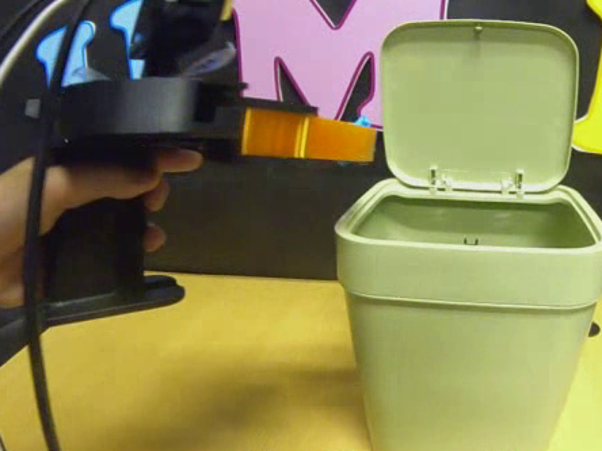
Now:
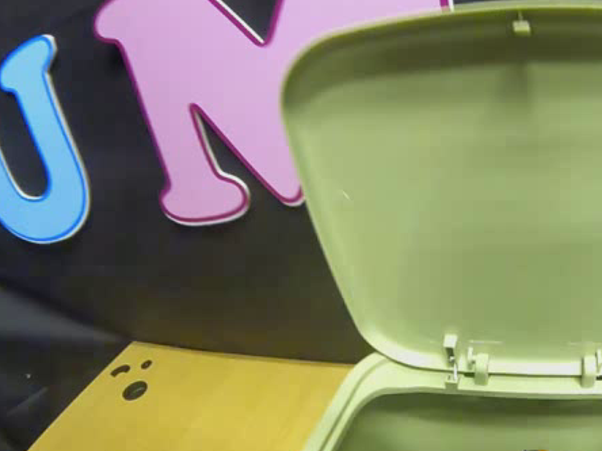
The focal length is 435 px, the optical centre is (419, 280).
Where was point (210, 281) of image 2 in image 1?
[242, 191]
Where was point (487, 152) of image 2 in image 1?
[460, 75]
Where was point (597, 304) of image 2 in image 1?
[505, 147]
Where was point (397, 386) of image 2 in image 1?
[401, 193]
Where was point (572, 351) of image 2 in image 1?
[496, 178]
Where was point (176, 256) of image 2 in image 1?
[222, 169]
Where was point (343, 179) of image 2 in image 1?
[399, 82]
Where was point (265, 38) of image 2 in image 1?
[337, 25]
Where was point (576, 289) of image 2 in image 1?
[495, 138]
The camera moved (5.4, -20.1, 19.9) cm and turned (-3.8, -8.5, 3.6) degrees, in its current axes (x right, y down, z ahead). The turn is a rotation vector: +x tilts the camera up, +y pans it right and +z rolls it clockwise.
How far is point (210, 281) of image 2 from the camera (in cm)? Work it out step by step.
Same point in image 1: (242, 191)
Lens distortion: too large to triangulate
Depth by eye: about 50.2 cm
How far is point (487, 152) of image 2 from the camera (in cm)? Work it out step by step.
Same point in image 1: (460, 75)
Lens distortion: too large to triangulate
Depth by eye: about 15.5 cm
